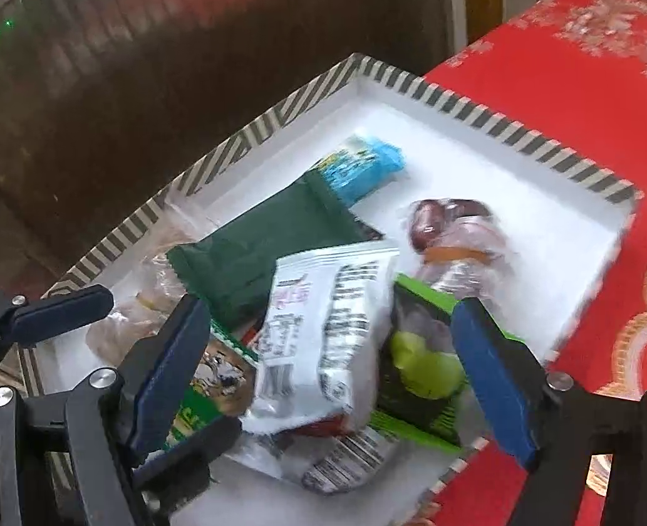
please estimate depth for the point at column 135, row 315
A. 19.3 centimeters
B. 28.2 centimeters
A. 19.3 centimeters

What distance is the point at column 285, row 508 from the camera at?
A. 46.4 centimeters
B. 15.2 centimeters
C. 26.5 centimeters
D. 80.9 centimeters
B. 15.2 centimeters

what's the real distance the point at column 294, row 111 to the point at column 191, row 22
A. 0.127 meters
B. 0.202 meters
B. 0.202 meters

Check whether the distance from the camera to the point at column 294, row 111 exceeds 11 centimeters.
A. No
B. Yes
B. Yes

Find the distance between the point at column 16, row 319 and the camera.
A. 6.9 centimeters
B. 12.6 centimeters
B. 12.6 centimeters

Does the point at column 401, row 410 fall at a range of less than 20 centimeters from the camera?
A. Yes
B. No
A. Yes

